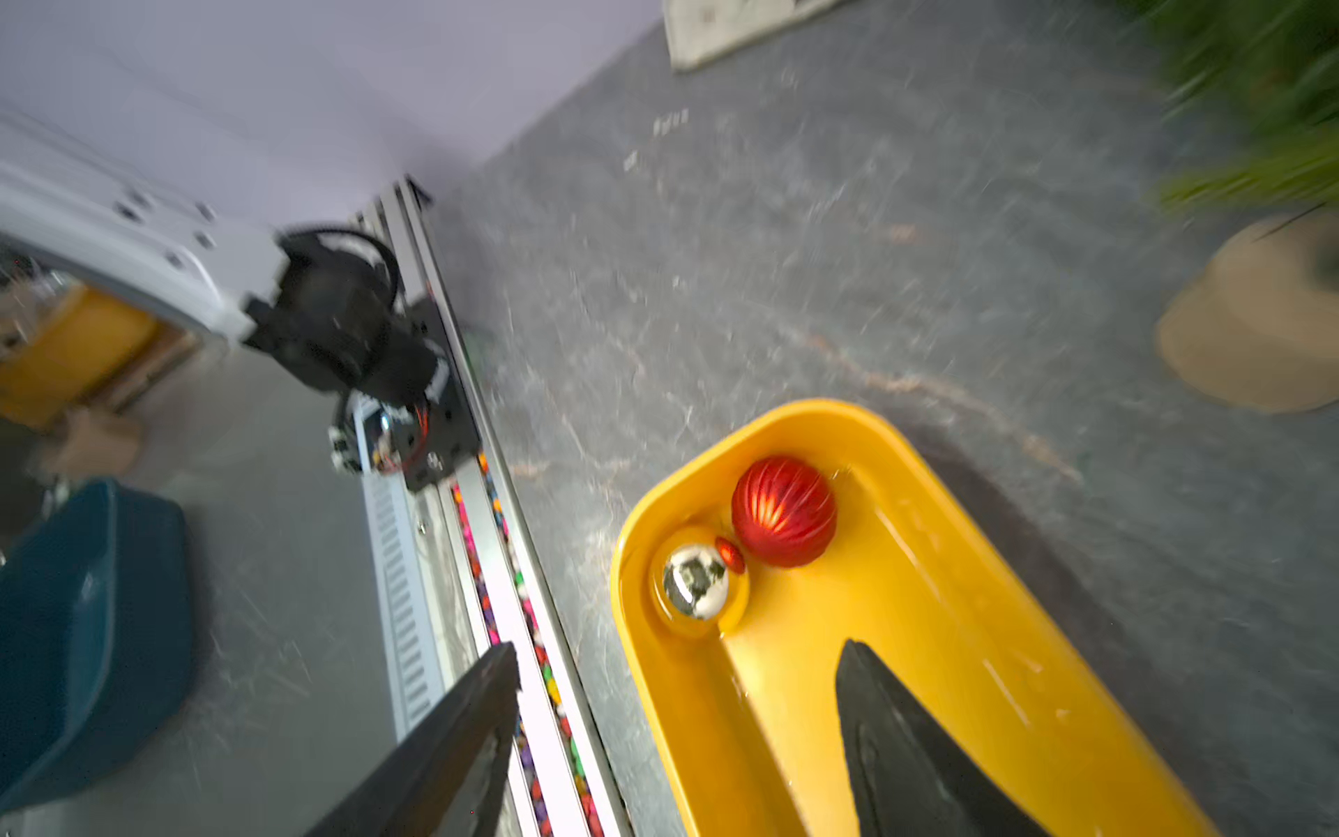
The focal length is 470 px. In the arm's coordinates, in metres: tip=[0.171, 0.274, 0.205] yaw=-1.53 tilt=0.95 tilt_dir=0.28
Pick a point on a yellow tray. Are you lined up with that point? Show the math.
Yellow tray: pixel (942, 617)
Where the gripper would land, going straight down: (786, 659)
Gap right in the picture ≈ 0.082 m
Gap up in the picture ≈ 0.019 m
Picture right, in the arm's axes = (cos(yaw), sin(yaw)) = (cos(-1.53), sin(-1.53)) = (0.041, -0.999)
Picture up, in the arm's axes = (-sin(yaw), cos(yaw)) = (0.999, 0.041)
Move = gap right × picture right + gap up × picture up = 0.082 × (0.041, -0.999) + 0.019 × (0.999, 0.041) = (0.022, -0.081) m
New position = tip + move = (0.171, 0.274) + (0.022, -0.081) = (0.193, 0.193) m
Length of the move = √(0.022² + (-0.081)²) = 0.084 m
Lined up (within 0.02 m)? 0.084 ≥ 0.02, so no
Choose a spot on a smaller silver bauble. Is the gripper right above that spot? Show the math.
Smaller silver bauble: pixel (696, 581)
Where the gripper would land, going straight down: (786, 659)
Gap right in the picture ≈ -0.039 m
Gap up in the picture ≈ 0.035 m
Picture right, in the arm's axes = (cos(yaw), sin(yaw)) = (cos(-1.53), sin(-1.53)) = (0.041, -0.999)
Picture up, in the arm's axes = (-sin(yaw), cos(yaw)) = (0.999, 0.041)
Move = gap right × picture right + gap up × picture up = -0.039 × (0.041, -0.999) + 0.035 × (0.999, 0.041) = (0.033, 0.040) m
New position = tip + move = (0.171, 0.274) + (0.033, 0.040) = (0.204, 0.314) m
Length of the move = √(0.033² + 0.040²) = 0.052 m
Lined up (within 0.02 m)? 0.052 ≥ 0.02, so no
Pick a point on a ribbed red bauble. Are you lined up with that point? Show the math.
Ribbed red bauble: pixel (783, 513)
Where the gripper would land, going straight down: (786, 659)
Gap right in the picture ≈ 0.011 m
Gap up in the picture ≈ 0.064 m
Picture right, in the arm's axes = (cos(yaw), sin(yaw)) = (cos(-1.53), sin(-1.53)) = (0.041, -0.999)
Picture up, in the arm's axes = (-sin(yaw), cos(yaw)) = (0.999, 0.041)
Move = gap right × picture right + gap up × picture up = 0.011 × (0.041, -0.999) + 0.064 × (0.999, 0.041) = (0.064, -0.008) m
New position = tip + move = (0.171, 0.274) + (0.064, -0.008) = (0.235, 0.266) m
Length of the move = √(0.064² + (-0.008)²) = 0.064 m
Lined up (within 0.02 m)? 0.064 ≥ 0.02, so no
